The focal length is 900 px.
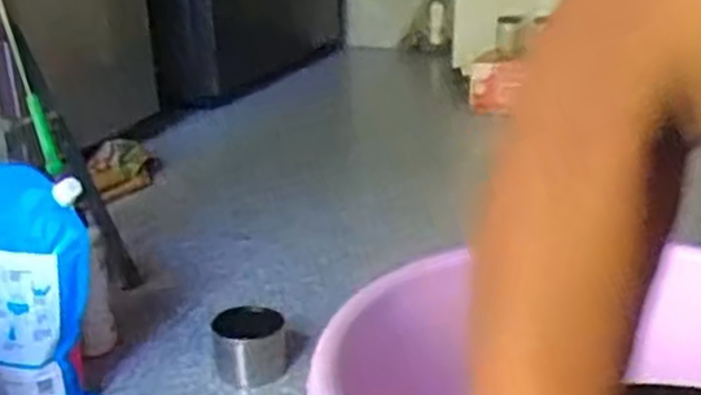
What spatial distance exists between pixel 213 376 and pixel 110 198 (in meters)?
0.660

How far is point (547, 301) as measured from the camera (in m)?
0.330

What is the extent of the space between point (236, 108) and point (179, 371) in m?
1.451

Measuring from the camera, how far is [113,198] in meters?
1.689

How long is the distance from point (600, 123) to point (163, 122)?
78.92 inches

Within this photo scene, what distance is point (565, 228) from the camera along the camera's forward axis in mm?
322

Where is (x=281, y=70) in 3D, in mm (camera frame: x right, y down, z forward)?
(-205, -376, 2688)

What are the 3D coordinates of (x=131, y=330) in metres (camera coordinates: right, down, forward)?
(-0.342, 0.209, 1.379)

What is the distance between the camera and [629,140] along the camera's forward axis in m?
0.312

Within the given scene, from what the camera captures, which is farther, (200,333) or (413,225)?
(413,225)

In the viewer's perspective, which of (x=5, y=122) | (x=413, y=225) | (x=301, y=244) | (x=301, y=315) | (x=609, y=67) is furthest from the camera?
(x=413, y=225)

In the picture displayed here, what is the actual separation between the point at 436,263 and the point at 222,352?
32.7cm

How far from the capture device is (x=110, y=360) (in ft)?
3.846

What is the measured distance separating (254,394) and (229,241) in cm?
44.2

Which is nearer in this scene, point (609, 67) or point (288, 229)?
point (609, 67)

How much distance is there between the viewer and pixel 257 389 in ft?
3.675

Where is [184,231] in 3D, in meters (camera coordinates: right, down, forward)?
(-0.288, 0.058, 1.549)

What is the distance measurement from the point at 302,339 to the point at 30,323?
1.319ft

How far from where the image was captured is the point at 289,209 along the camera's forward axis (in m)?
1.651

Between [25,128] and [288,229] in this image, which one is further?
[288,229]

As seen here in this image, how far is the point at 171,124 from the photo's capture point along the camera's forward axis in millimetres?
2240

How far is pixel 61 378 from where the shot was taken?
40.48 inches

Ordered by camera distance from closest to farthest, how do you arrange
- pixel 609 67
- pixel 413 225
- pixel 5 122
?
1. pixel 609 67
2. pixel 5 122
3. pixel 413 225
